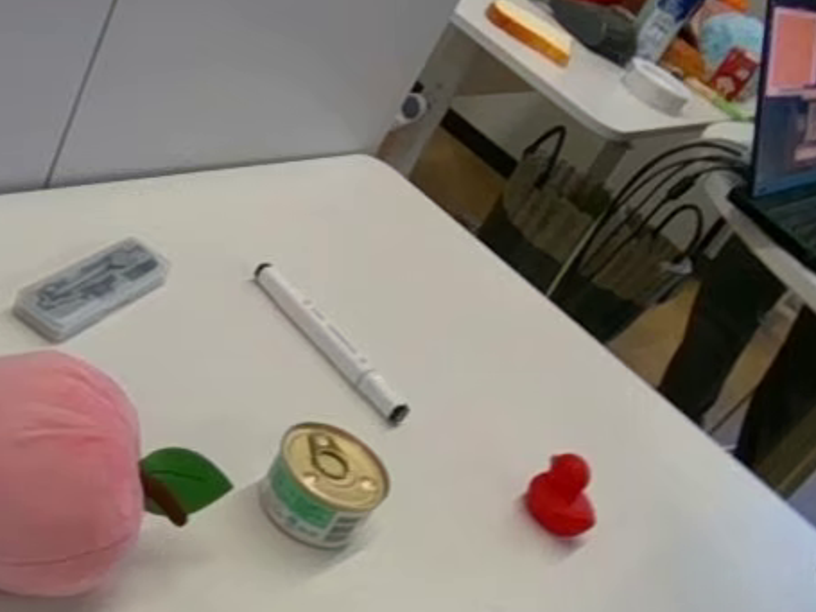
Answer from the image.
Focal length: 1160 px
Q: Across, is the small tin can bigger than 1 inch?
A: yes
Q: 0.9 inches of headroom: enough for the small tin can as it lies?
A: no
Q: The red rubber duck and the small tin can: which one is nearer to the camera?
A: the small tin can
